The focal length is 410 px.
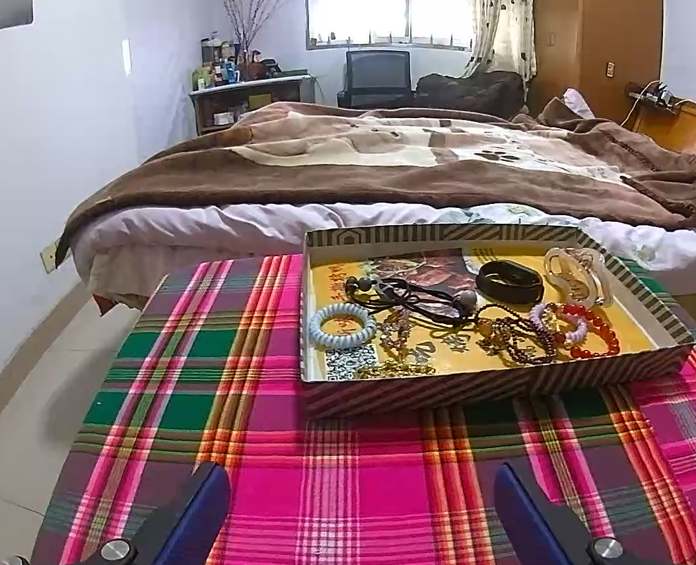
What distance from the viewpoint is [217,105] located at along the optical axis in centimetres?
248.5

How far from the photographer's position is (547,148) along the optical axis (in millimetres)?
1329

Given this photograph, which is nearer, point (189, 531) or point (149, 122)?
point (189, 531)

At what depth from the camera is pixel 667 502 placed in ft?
0.544

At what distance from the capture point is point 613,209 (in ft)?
2.601

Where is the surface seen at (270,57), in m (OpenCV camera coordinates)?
(-0.551, -1.627, 2.539)

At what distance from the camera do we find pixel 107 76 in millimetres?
1462

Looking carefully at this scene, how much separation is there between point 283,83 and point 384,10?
931 millimetres

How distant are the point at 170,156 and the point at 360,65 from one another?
206.7 cm

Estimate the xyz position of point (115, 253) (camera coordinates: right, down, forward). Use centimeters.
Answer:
(-45.6, -7.4, 70.8)

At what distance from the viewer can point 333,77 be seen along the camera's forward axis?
2604 mm

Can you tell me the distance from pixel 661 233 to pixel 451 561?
0.860 meters

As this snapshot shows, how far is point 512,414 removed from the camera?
0.803 ft

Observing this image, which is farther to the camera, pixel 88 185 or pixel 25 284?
pixel 88 185

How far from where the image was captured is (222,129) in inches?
96.83

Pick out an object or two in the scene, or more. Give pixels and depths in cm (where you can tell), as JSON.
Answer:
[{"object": "plaid cloth", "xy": [370, 521], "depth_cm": 18.6}, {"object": "pale blue coil bracelet", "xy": [341, 326]}, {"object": "red bead bracelet", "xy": [594, 328]}, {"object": "bed", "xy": [422, 170], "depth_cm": 91.0}, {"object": "black bangle", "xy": [509, 278]}, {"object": "striped cardboard tray", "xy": [502, 385], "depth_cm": 24.2}]

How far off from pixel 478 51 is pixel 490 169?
1932 millimetres

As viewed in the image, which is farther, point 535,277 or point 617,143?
point 617,143
